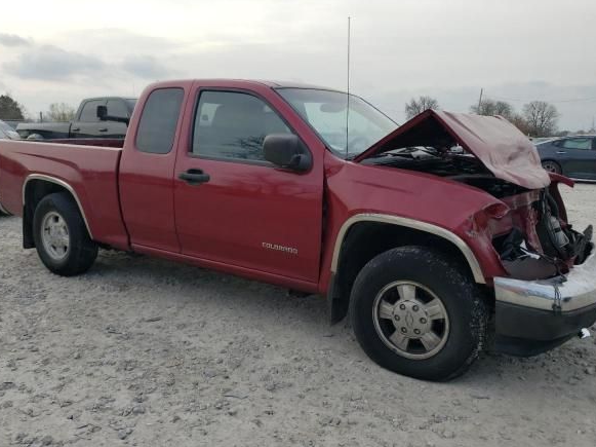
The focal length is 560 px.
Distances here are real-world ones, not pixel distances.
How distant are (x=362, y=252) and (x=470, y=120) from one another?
113 cm

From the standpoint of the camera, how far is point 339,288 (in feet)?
12.2

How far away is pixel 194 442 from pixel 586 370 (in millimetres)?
2507

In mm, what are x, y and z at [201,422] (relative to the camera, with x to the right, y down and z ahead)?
(-507, 1047, 2968)

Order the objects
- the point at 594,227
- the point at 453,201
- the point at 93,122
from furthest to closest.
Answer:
the point at 93,122 → the point at 594,227 → the point at 453,201

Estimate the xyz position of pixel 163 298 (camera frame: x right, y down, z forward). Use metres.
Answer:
(-1.16, 0.65, 4.88)

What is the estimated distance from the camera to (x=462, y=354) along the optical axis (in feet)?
10.7

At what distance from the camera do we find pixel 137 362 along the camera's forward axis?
365cm

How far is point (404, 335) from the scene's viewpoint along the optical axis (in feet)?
11.3

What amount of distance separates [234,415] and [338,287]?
108 cm

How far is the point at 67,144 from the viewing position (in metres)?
5.41

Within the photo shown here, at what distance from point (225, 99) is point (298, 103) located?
1.98 feet

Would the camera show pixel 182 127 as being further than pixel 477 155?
Yes

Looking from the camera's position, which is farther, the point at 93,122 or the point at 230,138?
the point at 93,122

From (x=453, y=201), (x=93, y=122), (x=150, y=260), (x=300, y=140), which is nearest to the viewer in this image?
(x=453, y=201)

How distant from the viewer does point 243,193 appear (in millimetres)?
3961

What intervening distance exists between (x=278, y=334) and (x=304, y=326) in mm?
256

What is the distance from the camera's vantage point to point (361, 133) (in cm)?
437

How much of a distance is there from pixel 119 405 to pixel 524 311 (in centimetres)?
227

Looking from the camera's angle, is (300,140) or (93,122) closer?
(300,140)

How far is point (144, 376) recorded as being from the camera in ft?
11.4

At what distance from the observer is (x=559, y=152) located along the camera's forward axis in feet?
51.2

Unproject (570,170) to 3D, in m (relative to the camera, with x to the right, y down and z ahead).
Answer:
(7.56, -1.48, 15.55)
